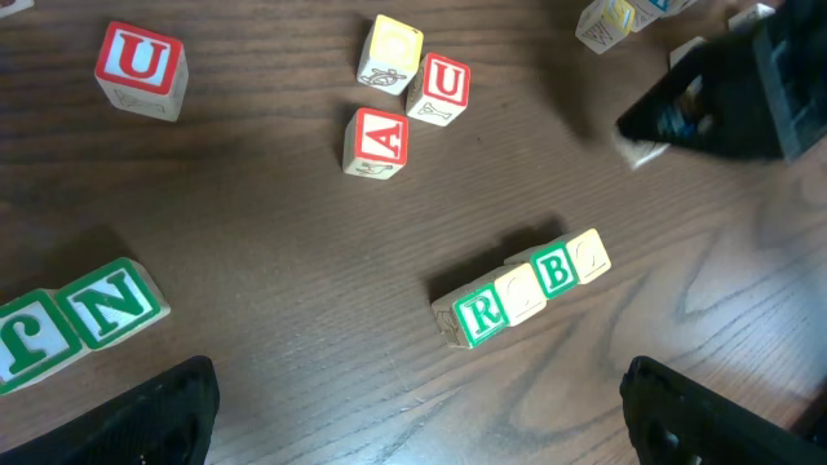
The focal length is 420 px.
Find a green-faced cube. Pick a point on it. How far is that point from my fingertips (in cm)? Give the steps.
Where the fingertips would meet: pixel (412, 381), depth ≈ 9.5 cm
Green-faced cube: pixel (113, 302), depth ≈ 17.3 cm
Forward = object depth − fingertip depth = 17.3 − 9.5 = 7.8 cm
Right of the fingertips ≈ -12.6 cm
Down from the fingertips ≈ -0.5 cm
Distance = √(forward² + right² + down²) = √(7.8² + (-12.6)² + (-0.5)²) = 14.8 cm
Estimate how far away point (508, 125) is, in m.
0.309
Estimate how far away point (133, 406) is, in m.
0.070
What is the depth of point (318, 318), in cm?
23.5
